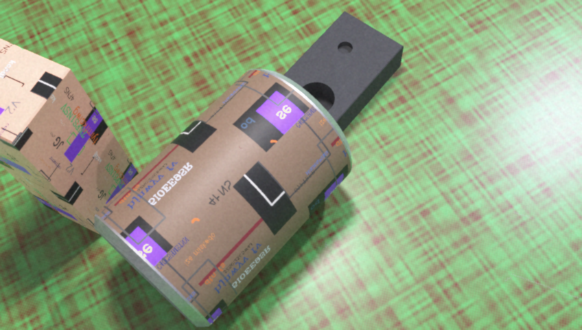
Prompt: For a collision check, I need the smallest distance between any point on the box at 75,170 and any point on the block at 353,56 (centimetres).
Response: 8.1

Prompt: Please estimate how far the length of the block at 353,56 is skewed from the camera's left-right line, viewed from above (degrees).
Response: 50

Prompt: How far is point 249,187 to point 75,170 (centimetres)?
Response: 8.5

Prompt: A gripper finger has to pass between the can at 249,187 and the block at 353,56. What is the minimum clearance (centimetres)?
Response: 0.5

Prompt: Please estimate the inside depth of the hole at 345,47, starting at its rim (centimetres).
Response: 0.4

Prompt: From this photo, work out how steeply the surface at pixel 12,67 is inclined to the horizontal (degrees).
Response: 0

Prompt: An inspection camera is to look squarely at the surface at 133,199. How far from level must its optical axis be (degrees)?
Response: 64

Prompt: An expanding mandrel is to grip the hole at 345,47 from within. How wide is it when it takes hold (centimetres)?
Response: 0.9

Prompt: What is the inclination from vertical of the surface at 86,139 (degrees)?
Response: 0

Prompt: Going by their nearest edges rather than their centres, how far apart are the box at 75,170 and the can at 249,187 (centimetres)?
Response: 1.4

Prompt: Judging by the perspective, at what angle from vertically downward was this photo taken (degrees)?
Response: 26

